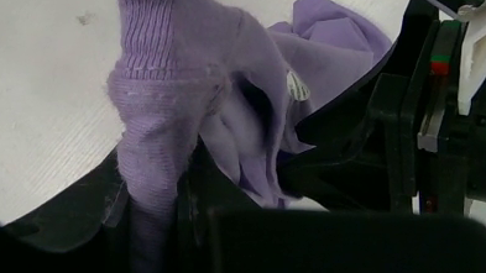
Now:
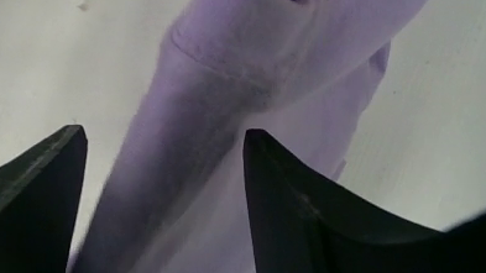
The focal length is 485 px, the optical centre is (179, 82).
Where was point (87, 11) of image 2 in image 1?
[85, 26]
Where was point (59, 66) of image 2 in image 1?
[42, 70]
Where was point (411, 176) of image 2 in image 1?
out of view
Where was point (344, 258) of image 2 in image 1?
on the gripper
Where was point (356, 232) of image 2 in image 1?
on the gripper
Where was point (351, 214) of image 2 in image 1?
on the gripper
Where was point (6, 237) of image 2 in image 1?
on the gripper
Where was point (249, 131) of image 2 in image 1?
on the gripper
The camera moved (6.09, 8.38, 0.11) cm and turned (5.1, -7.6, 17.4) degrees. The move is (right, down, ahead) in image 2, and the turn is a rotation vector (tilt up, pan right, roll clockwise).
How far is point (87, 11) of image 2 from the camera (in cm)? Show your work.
Match in image 1: (85, 26)
Lens distortion: small
With the camera's turn undone = (85, 26) rotated by (-5.1, 7.6, -17.4) degrees = (144, 90)
Disparity in y = 90 - 11 = 79 px
Pixels from centre = 90 - 82 = 8 px
Depth = (focal length · move down - pixels from centre · move ahead) / disparity = (485 · 8.38 - 8 · 0.11) / 79 = (4064.3 - 0.88) / 79 = 4063.42 / 79 = 51.4 cm
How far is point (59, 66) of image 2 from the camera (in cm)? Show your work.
Match in image 1: (42, 70)
Lens distortion: small
With the camera's turn undone = (42, 70) rotated by (-5.1, 7.6, -17.4) degrees = (117, 143)
Disparity in y = 143 - 66 = 77 px
Pixels from centre = 143 - 82 = 61 px
Depth = (focal length · move down - pixels from centre · move ahead) / disparity = (485 · 8.38 - 61 · 0.11) / 77 = (4064.3 - 6.71) / 77 = 4057.59 / 77 = 52.7 cm
